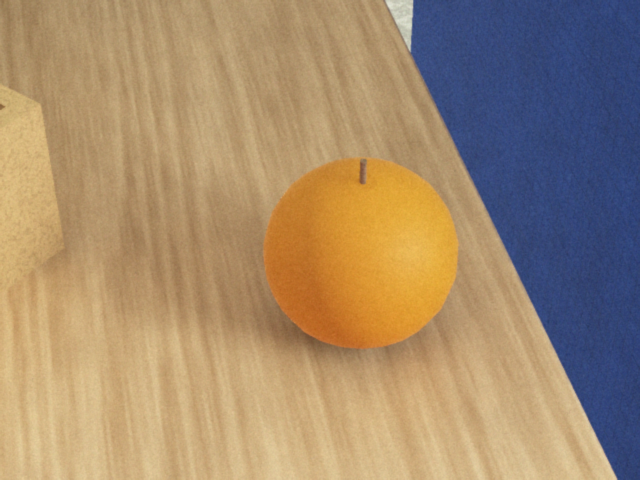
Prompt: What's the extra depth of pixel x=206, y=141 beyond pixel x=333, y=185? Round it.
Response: 14 cm

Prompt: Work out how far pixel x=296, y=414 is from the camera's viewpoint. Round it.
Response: 49 cm

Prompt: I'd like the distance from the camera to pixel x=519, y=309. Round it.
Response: 54 cm

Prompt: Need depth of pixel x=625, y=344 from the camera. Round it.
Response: 108 cm

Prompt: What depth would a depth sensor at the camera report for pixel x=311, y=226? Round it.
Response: 48 cm

